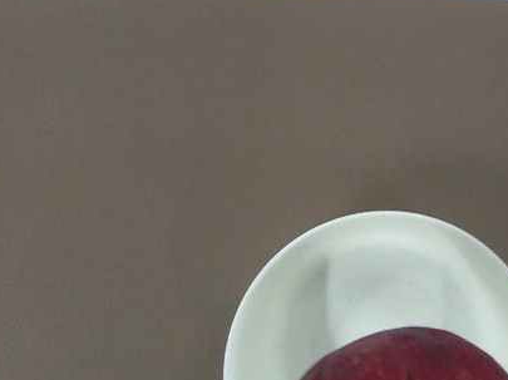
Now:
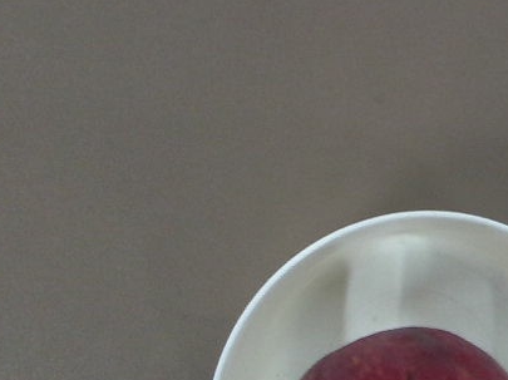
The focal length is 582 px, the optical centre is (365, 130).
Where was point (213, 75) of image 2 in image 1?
[216, 117]
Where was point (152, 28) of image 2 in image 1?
[167, 81]
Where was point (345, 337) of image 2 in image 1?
[328, 317]
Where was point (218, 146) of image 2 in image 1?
[222, 171]
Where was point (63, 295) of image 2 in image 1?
[101, 295]
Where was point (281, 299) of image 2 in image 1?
[275, 286]
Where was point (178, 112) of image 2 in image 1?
[189, 146]
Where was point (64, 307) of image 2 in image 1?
[102, 305]
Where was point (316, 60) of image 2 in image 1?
[296, 102]
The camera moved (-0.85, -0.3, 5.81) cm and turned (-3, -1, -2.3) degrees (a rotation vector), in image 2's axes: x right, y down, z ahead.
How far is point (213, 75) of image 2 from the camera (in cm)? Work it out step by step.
In image 1: (216, 117)
Lens distortion: small
Corrected for the turn = (216, 117) rotated by (3, 1, 2.3) degrees = (228, 81)
Parallax in x = 228 - 213 = 15 px
Pixels from centre = 228 - 365 = -137 px
Depth = (focal length · move right - pixels from centre · move ahead) / parallax = (582 · (-0.85) - (-137) · 5.81) / 15 = (-494.7 - (-795.97)) / 15 = 301.27 / 15 = 20.1 cm
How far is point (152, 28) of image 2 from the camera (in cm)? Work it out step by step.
In image 1: (167, 81)
Lens distortion: small
Corrected for the turn = (167, 81) rotated by (3, 1, 2.3) degrees = (180, 43)
Parallax in x = 180 - 152 = 28 px
Pixels from centre = 180 - 365 = -185 px
Depth = (focal length · move right - pixels from centre · move ahead) / parallax = (582 · (-0.85) - (-185) · 5.81) / 28 = (-494.7 - (-1074.85)) / 28 = 580.15 / 28 = 20.7 cm
